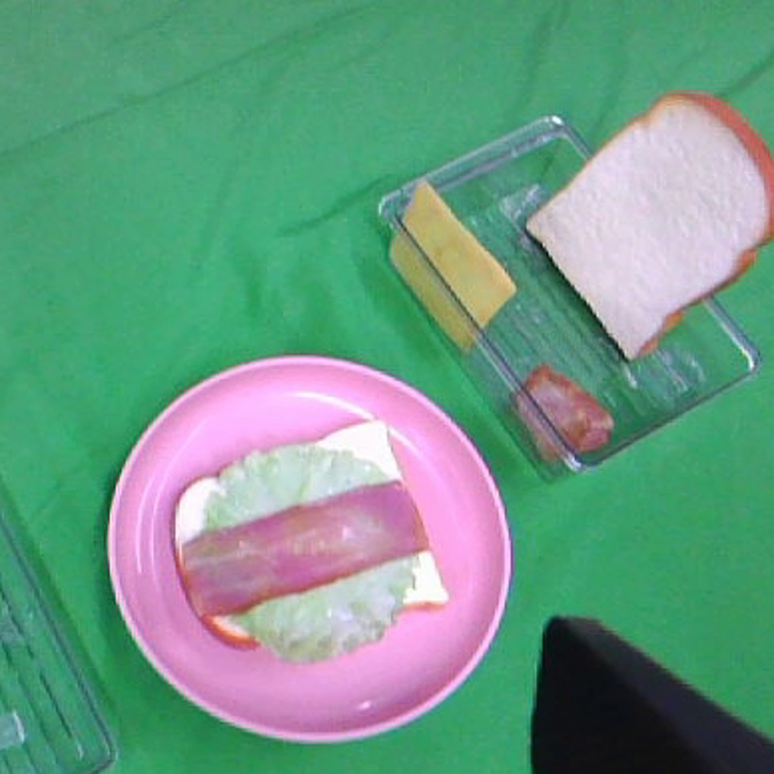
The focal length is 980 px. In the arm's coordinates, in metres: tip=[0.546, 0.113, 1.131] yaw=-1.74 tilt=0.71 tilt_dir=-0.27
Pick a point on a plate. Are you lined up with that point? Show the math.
Plate: at (276, 401)
Spot straight below the gripper: (160, 761)
Offset right in the image ≈ 0.058 m
Offset up in the image ≈ 0.191 m
Image right, in the arm's axes = (cos(yaw), sin(yaw)) = (cos(-1.74), sin(-1.74)) = (-0.168, -0.986)
Image up, in the arm's axes = (-sin(yaw), cos(yaw)) = (0.986, -0.168)
Move = offset right · image right + offset up · image up = 0.058 · (-0.168, -0.986) + 0.191 · (0.986, -0.168) = (0.179, -0.089) m
Target = tip + move = (0.546, 0.113) + (0.179, -0.089) = (0.725, 0.024) m
Distance to move = √(0.179² + (-0.089)²) = 0.200 m
Lined up (within 0.02 m)? 0.200 ≥ 0.02, so no
